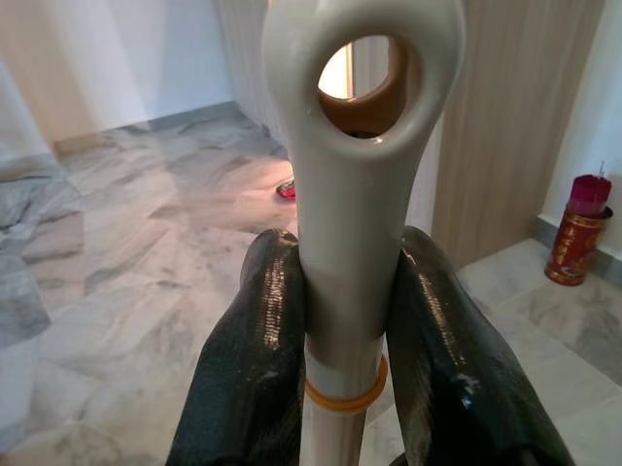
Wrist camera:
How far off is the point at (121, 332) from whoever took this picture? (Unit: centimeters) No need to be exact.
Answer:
Looks like 107 cm.
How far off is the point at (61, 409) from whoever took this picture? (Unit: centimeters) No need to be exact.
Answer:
Looks like 90 cm.
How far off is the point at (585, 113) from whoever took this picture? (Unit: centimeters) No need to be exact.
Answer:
Looks like 100 cm.
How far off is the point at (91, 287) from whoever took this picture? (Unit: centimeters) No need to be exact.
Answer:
Looks like 124 cm.
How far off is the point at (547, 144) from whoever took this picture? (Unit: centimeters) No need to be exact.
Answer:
Looks like 106 cm.
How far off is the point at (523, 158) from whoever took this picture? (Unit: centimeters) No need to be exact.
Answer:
Looks like 104 cm.
